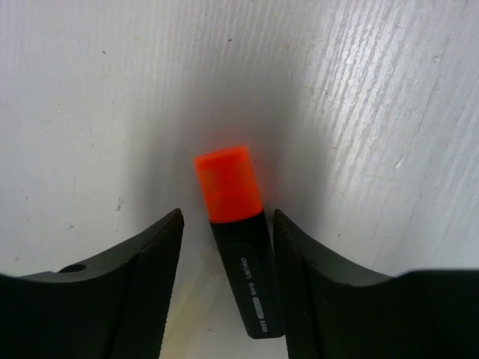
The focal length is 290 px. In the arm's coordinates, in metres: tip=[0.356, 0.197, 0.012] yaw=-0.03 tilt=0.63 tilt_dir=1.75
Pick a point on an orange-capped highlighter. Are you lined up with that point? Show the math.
Orange-capped highlighter: pixel (224, 183)
Going straight down, the gripper lands at: (227, 216)
Error right in the picture ≈ 0.002 m
Error up in the picture ≈ 0.021 m
Picture right, in the arm's axes = (cos(yaw), sin(yaw)) = (cos(-0.03), sin(-0.03)) = (1.000, -0.030)
Picture up, in the arm's axes = (-sin(yaw), cos(yaw)) = (0.030, 1.000)
Move = error right × picture right + error up × picture up = 0.002 × (1.000, -0.030) + 0.021 × (0.030, 1.000) = (0.003, 0.021) m
Goal = tip + move = (0.356, 0.197) + (0.003, 0.021) = (0.359, 0.218) m
Distance to move = √(0.003² + 0.021²) = 0.021 m
Lined up (within 0.02 m)? 0.021 ≥ 0.02, so no
